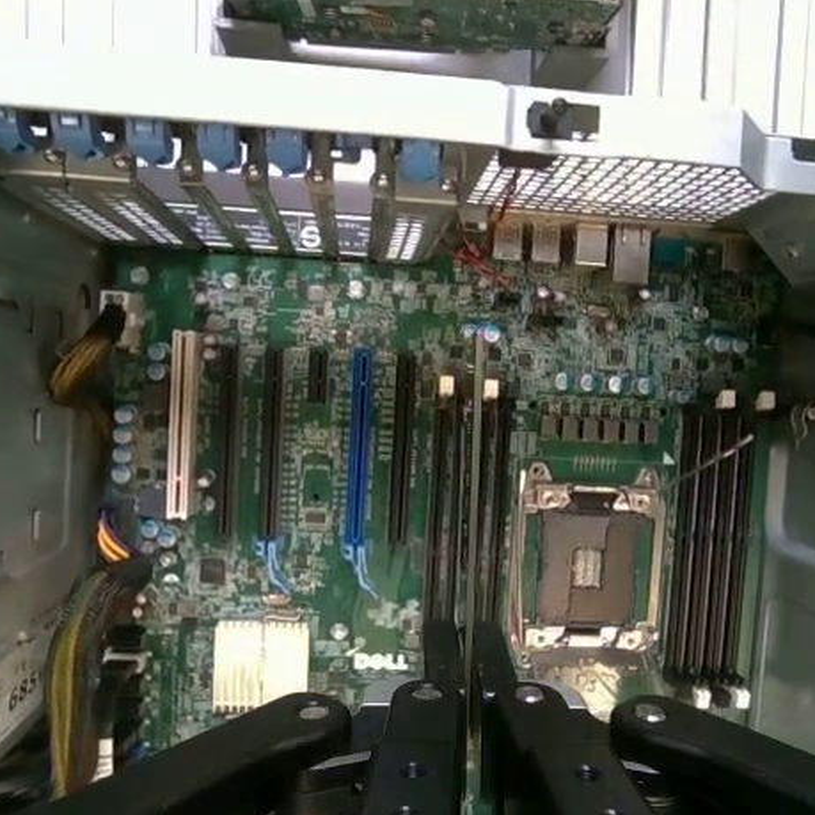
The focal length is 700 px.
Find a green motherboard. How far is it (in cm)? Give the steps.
Pixel: (332, 386)
Opposite edges: (109, 500), (673, 486)
Size in the image = √((673 - 109)² + (500 - 486)²) = 564 px
Actual size ≈ 27.4 cm
Distance from the camera = focal length × actual size / size in the image = 700 × 27.4 / 564 = 34.0 cm
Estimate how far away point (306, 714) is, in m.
0.100
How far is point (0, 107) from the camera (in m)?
0.174
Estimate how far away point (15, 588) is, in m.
0.256
